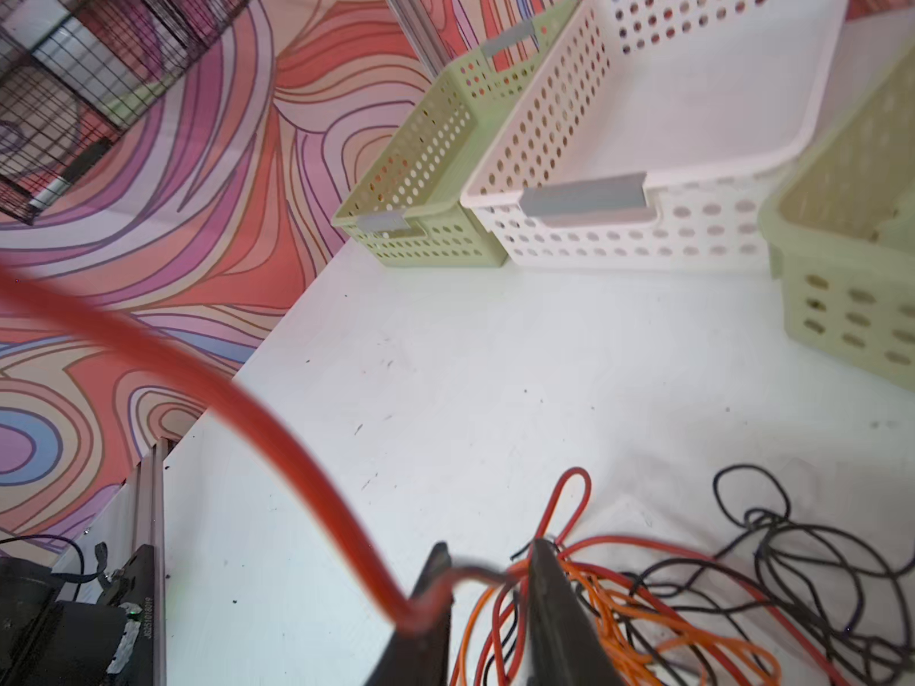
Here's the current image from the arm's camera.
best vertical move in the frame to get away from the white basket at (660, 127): down
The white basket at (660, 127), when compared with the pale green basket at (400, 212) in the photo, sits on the right.
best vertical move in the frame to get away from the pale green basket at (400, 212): down
